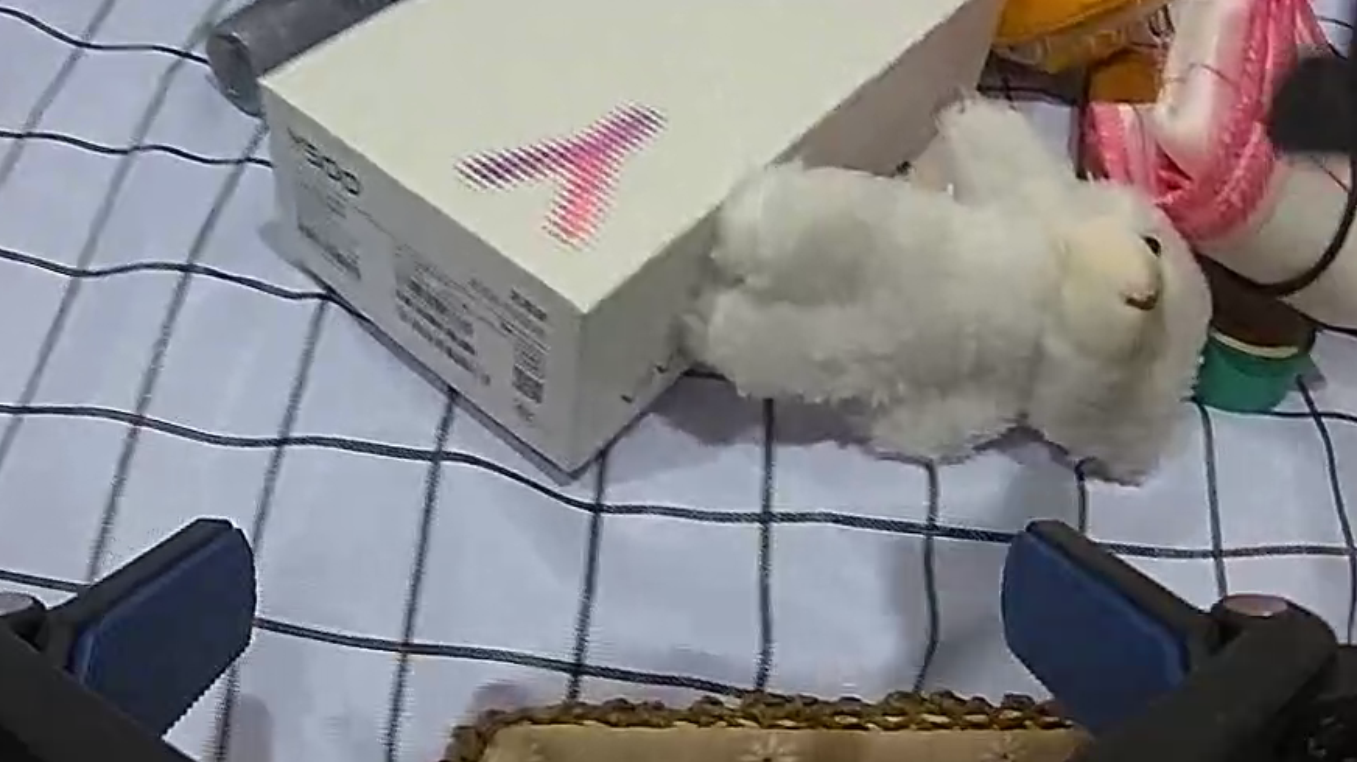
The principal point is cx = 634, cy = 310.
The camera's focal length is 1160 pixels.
1. Estimate the offset from the camera to the white plush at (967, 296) in centimetres, expressed along x right, y down, z forward.
6.4, 0.7, 21.8
